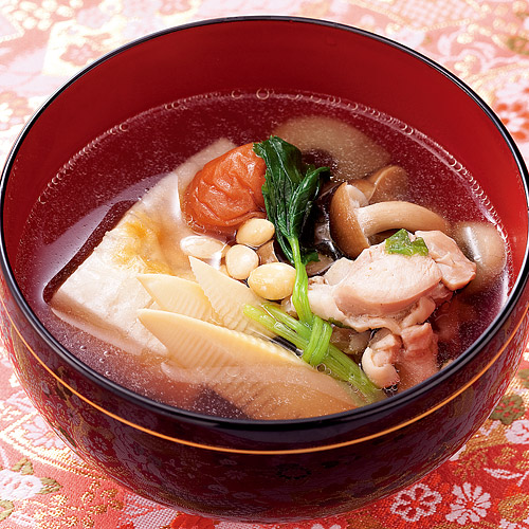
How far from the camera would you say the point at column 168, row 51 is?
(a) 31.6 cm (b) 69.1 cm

a

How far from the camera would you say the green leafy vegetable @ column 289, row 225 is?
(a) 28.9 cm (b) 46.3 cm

a

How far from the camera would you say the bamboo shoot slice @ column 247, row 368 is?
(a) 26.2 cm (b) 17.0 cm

a

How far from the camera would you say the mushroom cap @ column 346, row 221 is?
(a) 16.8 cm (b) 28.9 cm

b

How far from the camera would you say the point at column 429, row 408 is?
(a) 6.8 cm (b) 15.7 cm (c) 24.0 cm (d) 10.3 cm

c

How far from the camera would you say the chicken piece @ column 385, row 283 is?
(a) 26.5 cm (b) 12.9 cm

a

